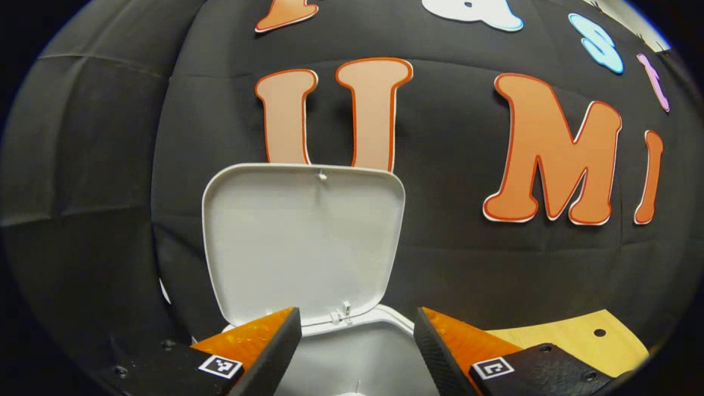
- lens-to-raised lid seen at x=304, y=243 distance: 24.1 centimetres
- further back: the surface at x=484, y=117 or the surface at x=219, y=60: The surface at x=219, y=60
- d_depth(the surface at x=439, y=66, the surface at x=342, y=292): 9.4 centimetres
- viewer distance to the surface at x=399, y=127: 42.3 centimetres
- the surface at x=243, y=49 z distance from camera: 47.3 centimetres
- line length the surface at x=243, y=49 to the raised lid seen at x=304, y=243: 59.3 centimetres
